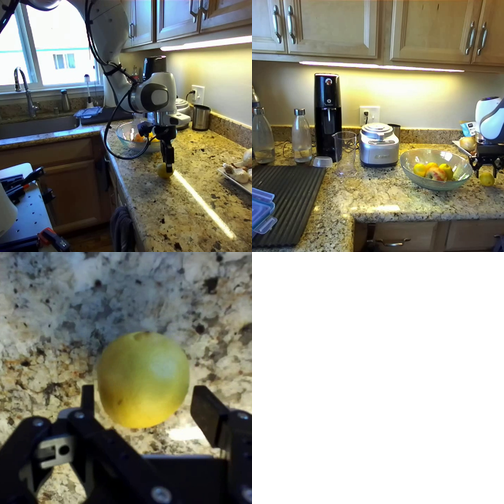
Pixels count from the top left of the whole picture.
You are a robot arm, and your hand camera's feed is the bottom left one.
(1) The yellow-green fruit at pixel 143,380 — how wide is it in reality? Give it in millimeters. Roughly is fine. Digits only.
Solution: 52
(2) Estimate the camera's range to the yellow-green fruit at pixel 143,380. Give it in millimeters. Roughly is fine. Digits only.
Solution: 136
